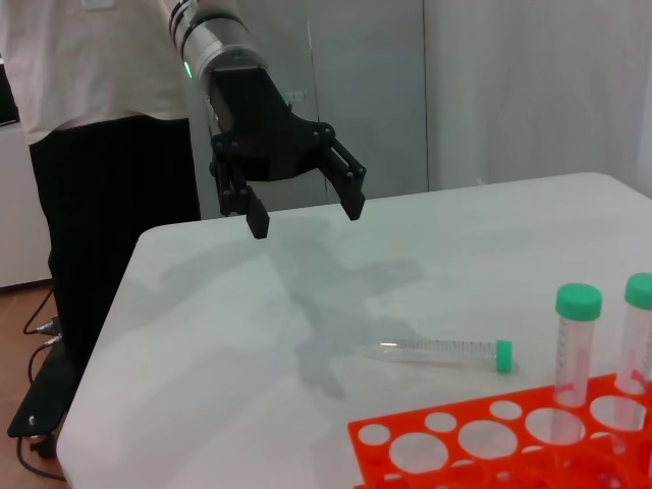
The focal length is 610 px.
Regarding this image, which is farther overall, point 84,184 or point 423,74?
point 423,74

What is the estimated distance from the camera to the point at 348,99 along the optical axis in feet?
5.476

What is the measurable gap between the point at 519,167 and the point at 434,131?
1.631 feet

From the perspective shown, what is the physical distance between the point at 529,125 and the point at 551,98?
9.1 cm

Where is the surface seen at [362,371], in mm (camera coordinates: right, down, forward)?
(22, 95, 468)

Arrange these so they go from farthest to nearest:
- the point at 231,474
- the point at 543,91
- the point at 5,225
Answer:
the point at 5,225 > the point at 543,91 > the point at 231,474

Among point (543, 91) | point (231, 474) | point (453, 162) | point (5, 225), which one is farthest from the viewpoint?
point (5, 225)

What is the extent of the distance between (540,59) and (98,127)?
2.517ft

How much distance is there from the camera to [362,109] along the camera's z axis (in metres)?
1.676

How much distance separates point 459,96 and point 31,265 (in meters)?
1.558

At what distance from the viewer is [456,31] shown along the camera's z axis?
132.6cm

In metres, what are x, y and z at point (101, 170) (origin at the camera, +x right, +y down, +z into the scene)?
(-0.429, -0.140, 1.153)

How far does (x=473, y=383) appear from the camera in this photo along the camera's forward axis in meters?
0.449

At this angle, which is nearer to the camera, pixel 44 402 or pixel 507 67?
pixel 507 67

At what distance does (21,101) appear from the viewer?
3.432 ft

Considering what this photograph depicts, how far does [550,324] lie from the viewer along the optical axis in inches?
20.16

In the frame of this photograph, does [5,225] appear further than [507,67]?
Yes

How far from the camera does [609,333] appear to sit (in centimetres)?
49.7

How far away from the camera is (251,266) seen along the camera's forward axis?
0.633 meters

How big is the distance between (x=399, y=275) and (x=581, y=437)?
28.9 centimetres

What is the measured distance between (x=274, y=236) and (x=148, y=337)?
0.211m

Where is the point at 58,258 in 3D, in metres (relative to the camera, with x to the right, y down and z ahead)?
(-0.540, 0.024, 1.225)

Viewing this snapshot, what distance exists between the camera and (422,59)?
5.239 feet
